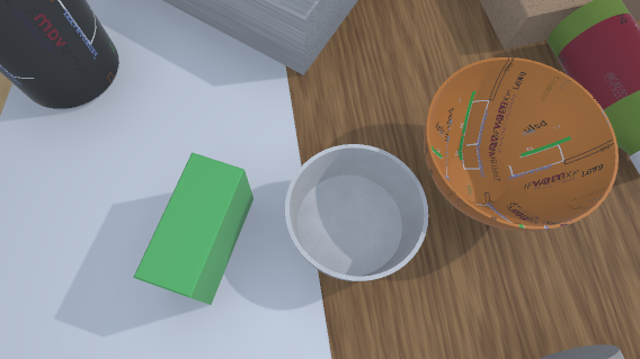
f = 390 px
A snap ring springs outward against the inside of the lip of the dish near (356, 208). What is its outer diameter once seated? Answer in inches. About 2.8 inches
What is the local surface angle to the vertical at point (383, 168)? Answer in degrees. About 8°
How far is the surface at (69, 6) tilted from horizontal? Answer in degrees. About 90°
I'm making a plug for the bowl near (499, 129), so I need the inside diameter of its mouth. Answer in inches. About 3.7 inches
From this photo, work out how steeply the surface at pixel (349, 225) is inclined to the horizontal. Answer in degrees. About 0°
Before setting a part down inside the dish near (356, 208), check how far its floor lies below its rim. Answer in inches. About 1.1 inches
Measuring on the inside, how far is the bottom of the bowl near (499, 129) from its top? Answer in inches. About 2.0 inches
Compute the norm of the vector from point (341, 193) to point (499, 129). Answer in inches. About 4.2 inches
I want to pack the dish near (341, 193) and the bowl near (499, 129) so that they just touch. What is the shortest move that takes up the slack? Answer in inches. About 0.3 inches
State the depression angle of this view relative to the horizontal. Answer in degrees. About 68°
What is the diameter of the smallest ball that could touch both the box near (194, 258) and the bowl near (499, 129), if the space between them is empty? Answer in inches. About 3.7 inches
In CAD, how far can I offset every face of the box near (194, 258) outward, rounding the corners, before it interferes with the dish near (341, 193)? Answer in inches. About 0.9 inches
